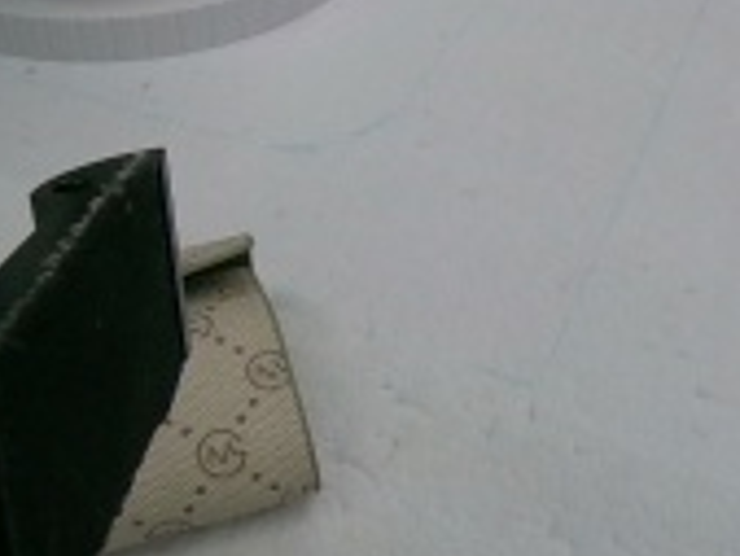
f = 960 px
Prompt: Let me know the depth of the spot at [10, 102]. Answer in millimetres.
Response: roughly 286 millimeters

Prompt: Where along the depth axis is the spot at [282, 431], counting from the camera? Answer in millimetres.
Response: roughly 174 millimeters

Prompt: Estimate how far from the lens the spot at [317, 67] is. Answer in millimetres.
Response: roughly 298 millimeters

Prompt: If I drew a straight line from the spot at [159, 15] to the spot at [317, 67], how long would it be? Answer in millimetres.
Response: roughly 51 millimeters

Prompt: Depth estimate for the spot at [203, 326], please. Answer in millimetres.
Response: roughly 184 millimeters

